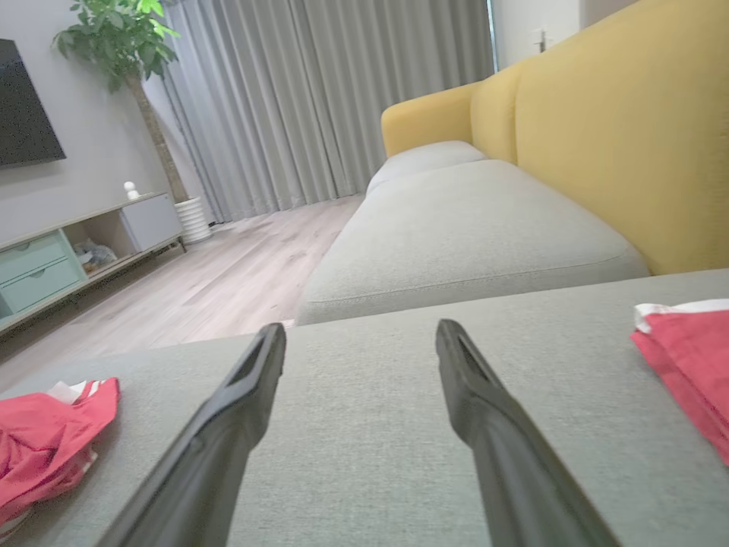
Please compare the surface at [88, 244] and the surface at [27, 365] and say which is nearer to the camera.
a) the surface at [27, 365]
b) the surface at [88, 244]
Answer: a
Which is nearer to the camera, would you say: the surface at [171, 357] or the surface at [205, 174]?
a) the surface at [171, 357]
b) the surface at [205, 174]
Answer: a
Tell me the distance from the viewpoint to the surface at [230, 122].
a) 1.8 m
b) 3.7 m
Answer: b
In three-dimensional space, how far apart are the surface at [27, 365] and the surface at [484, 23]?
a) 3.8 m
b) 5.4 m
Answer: a
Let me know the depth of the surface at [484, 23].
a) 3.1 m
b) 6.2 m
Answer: a
